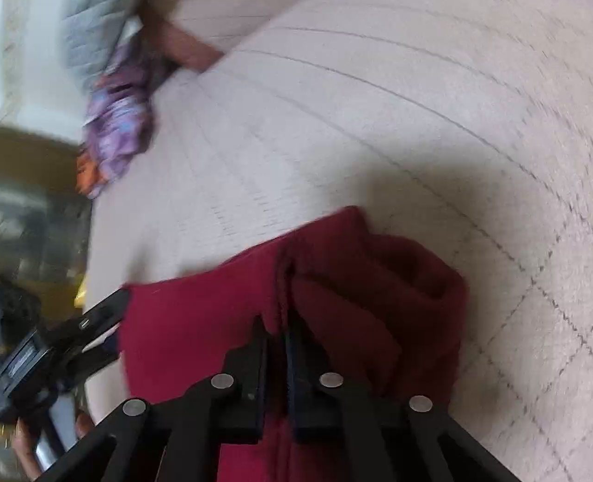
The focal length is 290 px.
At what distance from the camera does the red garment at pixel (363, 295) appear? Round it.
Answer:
4 in or so.
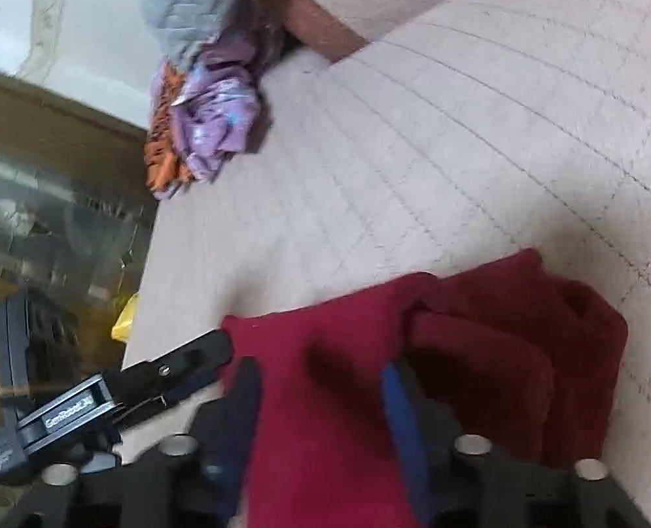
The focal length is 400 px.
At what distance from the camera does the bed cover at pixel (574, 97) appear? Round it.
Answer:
8 in or so.
